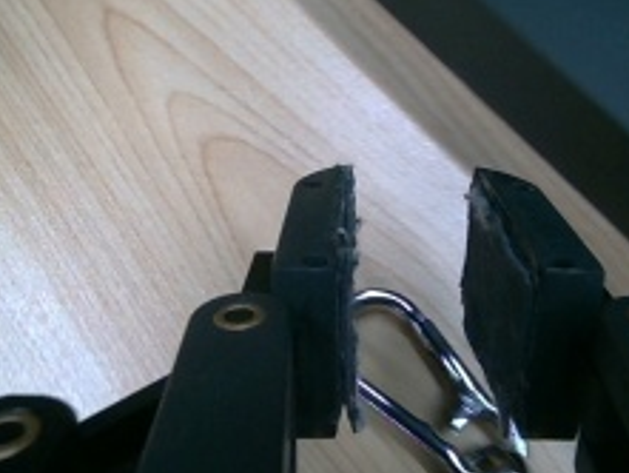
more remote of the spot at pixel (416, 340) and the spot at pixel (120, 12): The spot at pixel (120, 12)
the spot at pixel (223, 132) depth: 14.4 cm
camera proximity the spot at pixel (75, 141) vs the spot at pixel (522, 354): The spot at pixel (522, 354)
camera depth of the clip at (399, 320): 12.9 cm
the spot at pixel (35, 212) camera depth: 14.0 cm
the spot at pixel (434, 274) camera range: 13.2 cm
